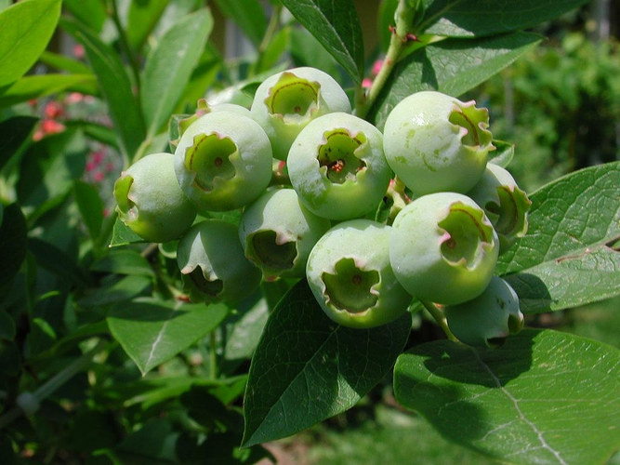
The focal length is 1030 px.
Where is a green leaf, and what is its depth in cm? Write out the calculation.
Pixel: (312, 367)
Opposite edges: (245, 412), (407, 313)
Size in pixels = √((407 − 245)² + (412 − 313)²) = 190 px
Actual size ≈ 2.3 cm
Distance from the camera = focal length × actual size / size in pixels = 1030 × 2.3 / 190 = 12.5 cm
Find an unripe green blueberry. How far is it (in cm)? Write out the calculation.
Pixel: (443, 248)
Opposite edges: (422, 196), (465, 300)
Size in pixels = √((465 − 422)² + (300 − 196)²) = 113 px
Actual size ≈ 1.2 cm
Distance from the camera = focal length × actual size / size in pixels = 1030 × 1.2 / 113 = 10.9 cm
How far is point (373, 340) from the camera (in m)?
0.13
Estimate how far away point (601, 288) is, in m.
0.13
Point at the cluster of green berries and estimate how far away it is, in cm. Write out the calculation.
Pixel: (337, 204)
Opposite edges: (123, 173), (521, 234)
Size in pixels = √((521 − 123)² + (234 − 173)²) = 403 px
Actual size ≈ 4.6 cm
Distance from the camera = focal length × actual size / size in pixels = 1030 × 4.6 / 403 = 11.8 cm
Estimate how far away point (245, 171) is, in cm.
11.9
